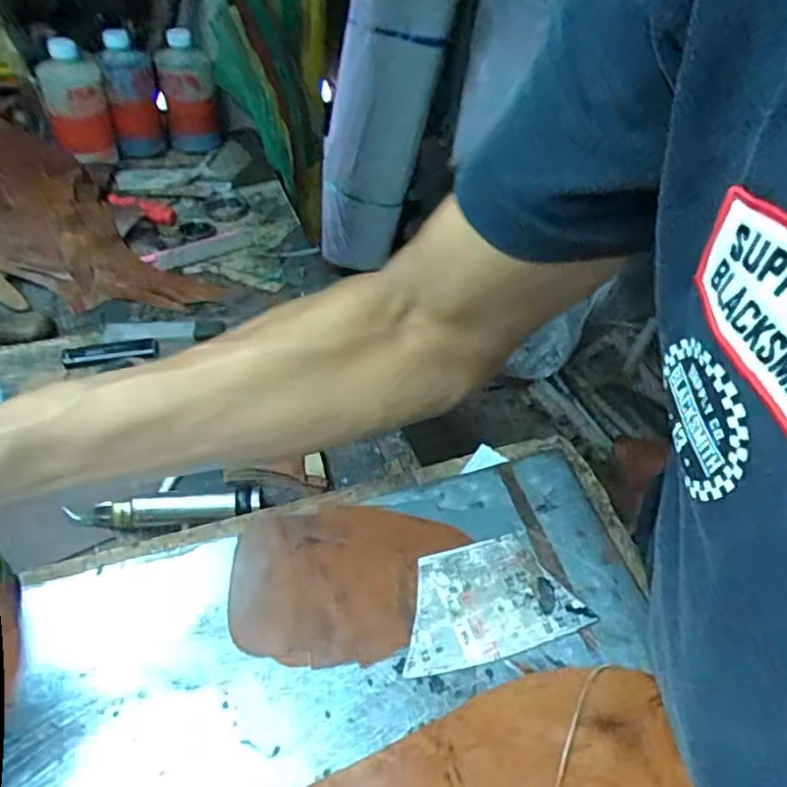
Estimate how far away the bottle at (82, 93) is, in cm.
82.5
